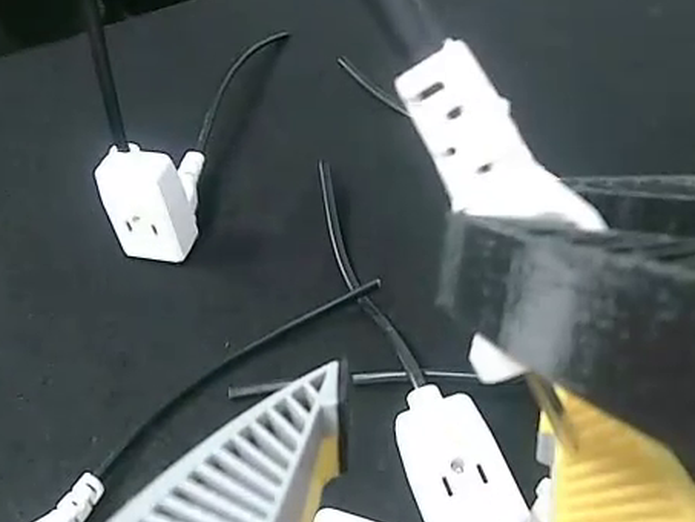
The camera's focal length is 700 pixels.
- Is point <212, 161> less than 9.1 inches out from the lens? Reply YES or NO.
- NO.
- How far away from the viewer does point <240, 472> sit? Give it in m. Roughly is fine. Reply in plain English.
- From the lens, point <240, 472> is about 0.10 metres away.
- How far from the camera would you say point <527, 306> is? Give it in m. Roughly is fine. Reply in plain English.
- Along the camera's viewing axis, point <527, 306> is 0.08 metres out.
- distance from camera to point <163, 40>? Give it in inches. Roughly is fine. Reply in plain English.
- The distance between the lens and point <163, 40> is 17 inches.
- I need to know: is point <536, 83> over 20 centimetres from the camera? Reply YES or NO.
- YES.
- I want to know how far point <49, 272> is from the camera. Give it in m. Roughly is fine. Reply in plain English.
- The range from the camera to point <49, 272> is 0.32 metres.
